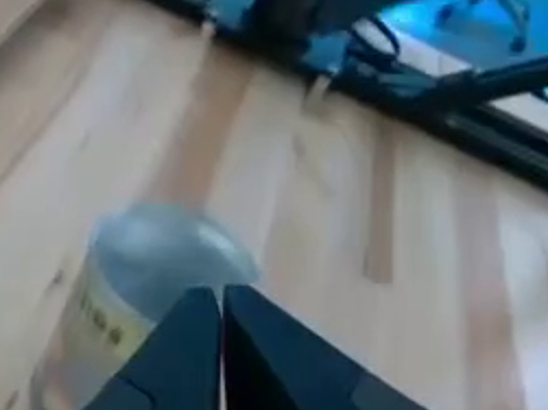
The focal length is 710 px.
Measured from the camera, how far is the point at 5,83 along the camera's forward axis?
444 millimetres

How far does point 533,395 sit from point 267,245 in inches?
7.31

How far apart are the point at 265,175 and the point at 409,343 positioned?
14.6 centimetres

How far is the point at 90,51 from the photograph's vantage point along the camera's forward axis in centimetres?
51.5

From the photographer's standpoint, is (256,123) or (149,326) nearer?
(149,326)

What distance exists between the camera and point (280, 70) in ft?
2.047

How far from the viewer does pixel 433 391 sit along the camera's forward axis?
1.399ft

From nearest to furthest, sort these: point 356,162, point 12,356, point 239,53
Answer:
point 12,356 → point 356,162 → point 239,53

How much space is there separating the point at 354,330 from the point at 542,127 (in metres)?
0.399

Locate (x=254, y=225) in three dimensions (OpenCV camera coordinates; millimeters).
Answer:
(-14, 13, 459)

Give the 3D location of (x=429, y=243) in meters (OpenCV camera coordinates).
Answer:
(0.108, 0.027, 0.534)

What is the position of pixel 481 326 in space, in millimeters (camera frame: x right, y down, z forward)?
(132, 79, 492)

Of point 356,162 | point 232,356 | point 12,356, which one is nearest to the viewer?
point 232,356

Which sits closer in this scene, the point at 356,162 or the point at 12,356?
the point at 12,356

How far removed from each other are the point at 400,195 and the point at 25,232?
0.992 ft

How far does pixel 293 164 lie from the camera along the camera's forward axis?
1.737 ft

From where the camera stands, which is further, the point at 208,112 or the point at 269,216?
the point at 208,112

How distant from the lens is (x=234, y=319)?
94 millimetres

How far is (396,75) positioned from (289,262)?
271 mm

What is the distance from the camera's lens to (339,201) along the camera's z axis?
1.709 ft

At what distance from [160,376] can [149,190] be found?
369 mm

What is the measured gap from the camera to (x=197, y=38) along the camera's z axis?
59.9 cm

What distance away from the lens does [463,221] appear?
0.576 meters
